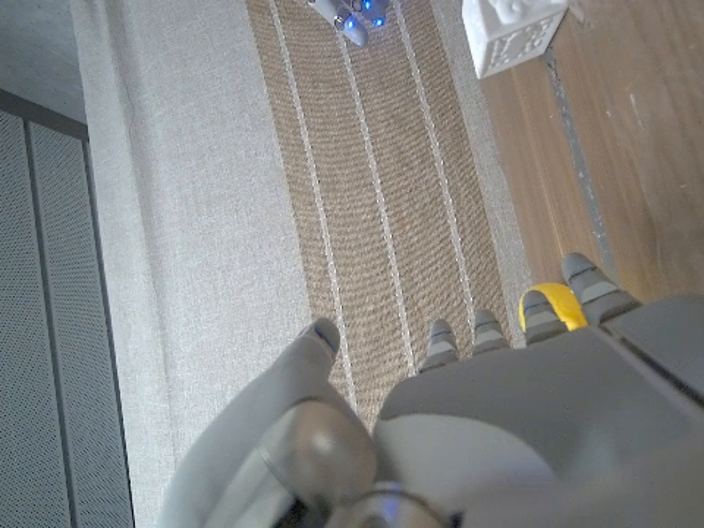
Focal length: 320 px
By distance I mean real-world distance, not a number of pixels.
Tell me how far it is between the spot at pixel (62,145) and the spot at pixel (31,436). No need to be exact. Write numbers in words.
Nine hundred eighteen millimetres
Say how much deeper the spot at pixel (49,172) sits than the spot at pixel (31,436). No need to be exact. Write numbers in words.
Two hundred seventy-five millimetres
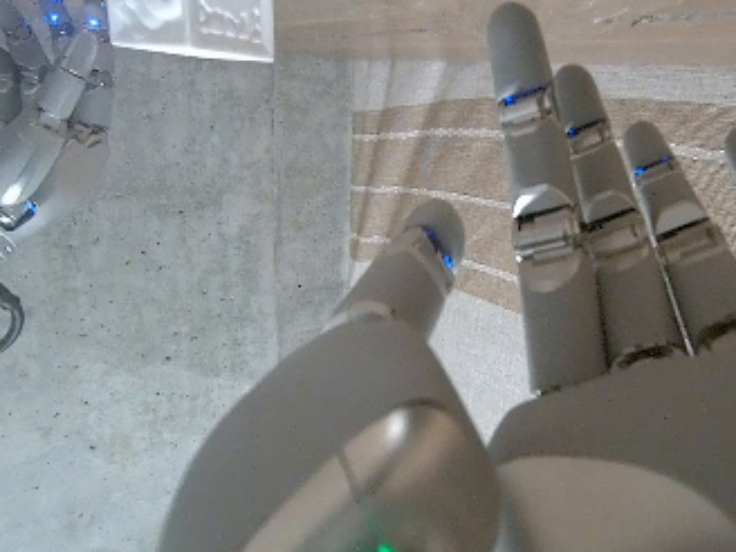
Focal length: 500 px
Tell me how far it is between the spot at pixel (57,241) and the spot at pixel (182,158). No need to be exact. Write numbers in words.
Two hundred forty-one millimetres
Say how much deeper the spot at pixel (268,362) sits than the spot at pixel (57,241). No need to be exact. Write numbers in words.
Two hundred forty-five millimetres
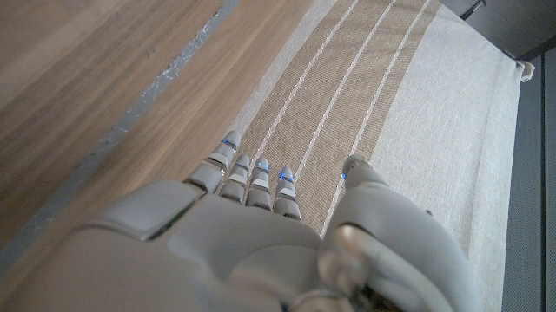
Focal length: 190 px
Tell me how far it is between the spot at pixel (332,74) and the spot at pixel (71,123). No need to be exact. Write numbers in words.
Five hundred seventy-nine millimetres
Say how much deeper the spot at pixel (75,204) sits than the spot at pixel (71,123). No need to be exact. Write numbers in words.
Thirty-eight millimetres
